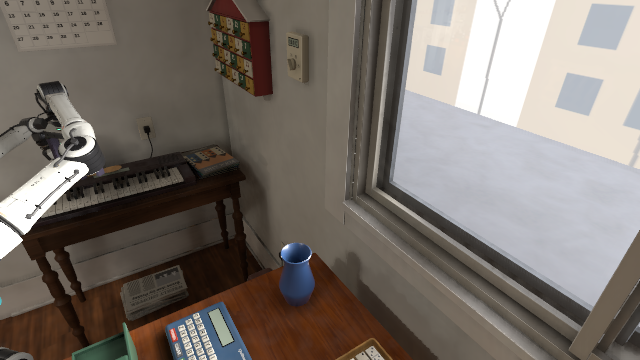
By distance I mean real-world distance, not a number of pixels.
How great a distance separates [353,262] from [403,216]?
1.048 ft

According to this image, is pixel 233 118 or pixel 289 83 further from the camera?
pixel 233 118

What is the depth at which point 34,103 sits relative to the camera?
148.5cm

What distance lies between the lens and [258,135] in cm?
163.7

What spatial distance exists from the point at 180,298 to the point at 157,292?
0.397 ft

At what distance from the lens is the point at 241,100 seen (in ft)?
5.599

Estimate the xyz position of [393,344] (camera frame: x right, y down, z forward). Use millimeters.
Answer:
(179, 402, 857)

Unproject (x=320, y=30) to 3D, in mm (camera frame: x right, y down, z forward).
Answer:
(1, -425, 998)

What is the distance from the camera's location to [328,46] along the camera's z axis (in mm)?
955

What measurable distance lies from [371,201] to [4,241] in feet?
2.841

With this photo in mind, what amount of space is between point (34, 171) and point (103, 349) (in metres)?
1.231

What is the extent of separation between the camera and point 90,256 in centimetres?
189.9

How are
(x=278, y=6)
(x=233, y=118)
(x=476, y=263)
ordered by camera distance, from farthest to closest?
(x=233, y=118) > (x=278, y=6) > (x=476, y=263)

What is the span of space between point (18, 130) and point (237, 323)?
106.9cm

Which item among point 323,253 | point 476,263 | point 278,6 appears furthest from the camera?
point 323,253

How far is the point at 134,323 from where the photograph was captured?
1769 millimetres

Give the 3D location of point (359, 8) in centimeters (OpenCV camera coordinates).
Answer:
(9.3, -40.5, 83.0)

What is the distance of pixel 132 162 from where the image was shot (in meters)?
1.641

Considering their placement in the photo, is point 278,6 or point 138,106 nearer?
point 278,6

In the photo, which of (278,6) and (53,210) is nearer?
(278,6)

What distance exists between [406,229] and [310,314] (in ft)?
1.115

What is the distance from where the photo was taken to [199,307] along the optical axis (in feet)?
3.104

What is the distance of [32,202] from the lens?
0.773m
